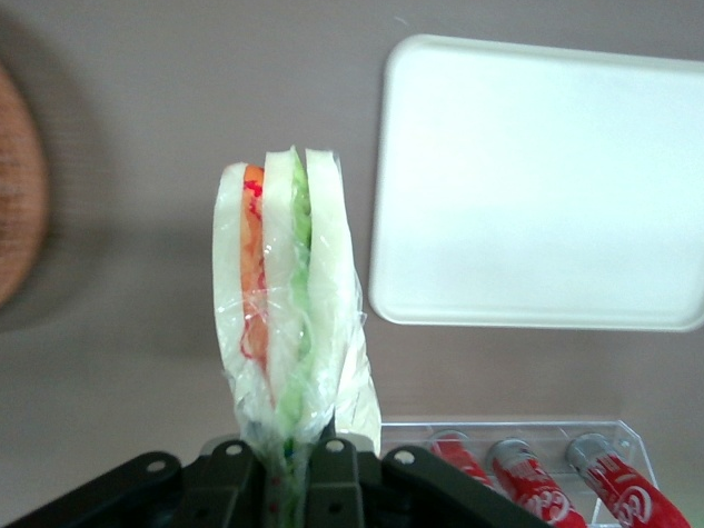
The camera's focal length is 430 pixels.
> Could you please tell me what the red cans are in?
A clear plastic container
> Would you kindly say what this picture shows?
The picture shows a black gripper holding a wrapped sandwich over a greyish surface with a white tray, a clear container of red cans and part of a round brown object.
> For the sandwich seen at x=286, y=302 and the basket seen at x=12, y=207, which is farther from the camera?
The basket
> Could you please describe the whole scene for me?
A black gripper is holding a wrapped sandwich with white bread and orange and green fillings above a plain greyish surface. A white rectangular tray lies at the upper right, and a clear container with red cans is at the lower right. Part of a round reddish-brown object is visible at the left edge.
